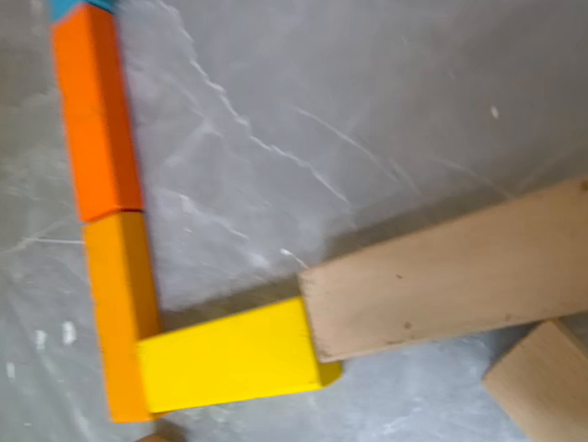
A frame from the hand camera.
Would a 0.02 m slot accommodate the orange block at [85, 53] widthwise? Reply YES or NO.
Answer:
NO.
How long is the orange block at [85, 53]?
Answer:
0.089 m.
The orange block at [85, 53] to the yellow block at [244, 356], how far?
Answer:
0.148 m.
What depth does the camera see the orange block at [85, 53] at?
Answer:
0.191 m.
